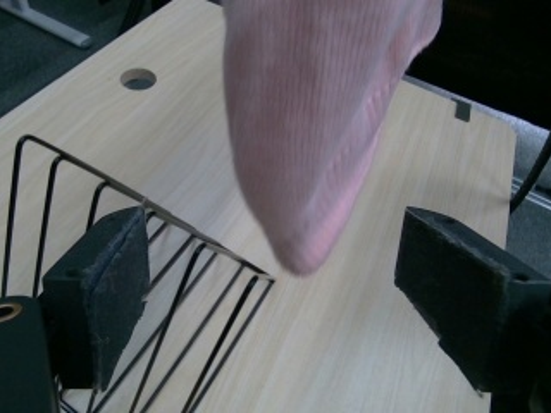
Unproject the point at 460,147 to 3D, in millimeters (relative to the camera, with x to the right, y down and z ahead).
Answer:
(260, -84, 553)

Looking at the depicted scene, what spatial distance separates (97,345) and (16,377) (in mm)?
20

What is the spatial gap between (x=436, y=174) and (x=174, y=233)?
1.139 feet

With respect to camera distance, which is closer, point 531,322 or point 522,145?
point 531,322

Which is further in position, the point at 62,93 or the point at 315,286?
the point at 62,93

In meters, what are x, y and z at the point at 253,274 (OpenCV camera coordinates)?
(-0.022, 0.068, 0.376)

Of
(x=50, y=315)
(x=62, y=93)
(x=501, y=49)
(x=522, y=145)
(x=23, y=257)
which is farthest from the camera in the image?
(x=522, y=145)

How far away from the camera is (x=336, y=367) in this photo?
0.342 m

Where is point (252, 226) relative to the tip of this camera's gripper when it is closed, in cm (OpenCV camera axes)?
(-2.5, 1.4, 29.5)

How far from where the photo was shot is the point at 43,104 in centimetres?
45.4

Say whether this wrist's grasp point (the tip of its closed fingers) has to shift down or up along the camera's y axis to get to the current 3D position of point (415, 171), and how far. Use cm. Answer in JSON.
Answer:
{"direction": "up", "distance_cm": 5.4}

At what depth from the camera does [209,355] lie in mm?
324

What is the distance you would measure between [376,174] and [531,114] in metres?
1.290

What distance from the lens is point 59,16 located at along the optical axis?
171.0 centimetres

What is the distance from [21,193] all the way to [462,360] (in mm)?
433

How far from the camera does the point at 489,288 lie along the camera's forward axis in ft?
0.242

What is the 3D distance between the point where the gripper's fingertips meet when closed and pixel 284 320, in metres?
0.263

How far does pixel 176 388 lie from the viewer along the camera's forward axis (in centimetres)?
30.4

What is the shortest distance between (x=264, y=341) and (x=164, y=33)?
496mm

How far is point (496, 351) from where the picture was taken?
2.91 inches

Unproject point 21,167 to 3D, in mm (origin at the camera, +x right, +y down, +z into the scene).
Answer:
(-287, -44, 396)

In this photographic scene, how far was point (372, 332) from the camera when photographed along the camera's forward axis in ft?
1.208

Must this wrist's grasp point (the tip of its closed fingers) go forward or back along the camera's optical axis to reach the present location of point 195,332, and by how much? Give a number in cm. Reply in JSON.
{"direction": "forward", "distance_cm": 21.8}

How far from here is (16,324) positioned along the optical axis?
2.24 inches

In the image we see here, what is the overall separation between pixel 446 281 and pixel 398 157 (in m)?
0.455

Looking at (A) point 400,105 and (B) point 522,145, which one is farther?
(B) point 522,145

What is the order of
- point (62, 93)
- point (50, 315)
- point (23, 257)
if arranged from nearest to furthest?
point (50, 315) < point (23, 257) < point (62, 93)
